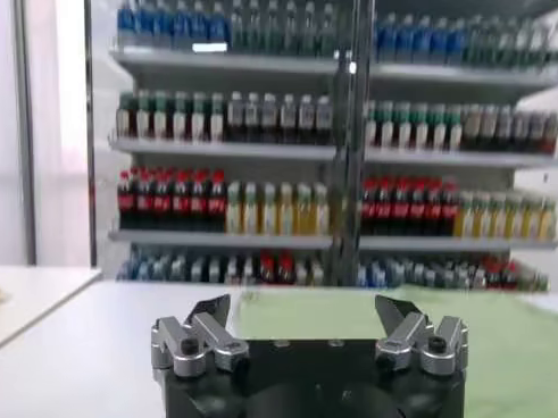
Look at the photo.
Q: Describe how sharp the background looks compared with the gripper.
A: Background blurry, gripper sharper
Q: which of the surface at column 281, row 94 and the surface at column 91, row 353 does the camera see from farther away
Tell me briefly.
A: I think the surface at column 281, row 94.
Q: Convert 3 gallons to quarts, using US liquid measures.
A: Three US gallons equal 12 quarts.
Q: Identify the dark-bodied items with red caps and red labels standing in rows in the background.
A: Bottles of dark soda
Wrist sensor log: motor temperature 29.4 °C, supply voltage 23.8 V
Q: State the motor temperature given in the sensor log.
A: The motor temperature is 29.4 °C.
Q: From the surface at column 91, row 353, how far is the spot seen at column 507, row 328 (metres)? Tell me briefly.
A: I'd say 0.60 meters.
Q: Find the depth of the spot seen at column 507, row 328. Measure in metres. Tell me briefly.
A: I'd estimate 0.57 meters.
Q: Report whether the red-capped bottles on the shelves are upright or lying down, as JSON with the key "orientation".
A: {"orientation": "upright"}
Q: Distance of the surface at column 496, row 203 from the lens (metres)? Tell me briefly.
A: Roughly 1.57 meters from the viewpoint.
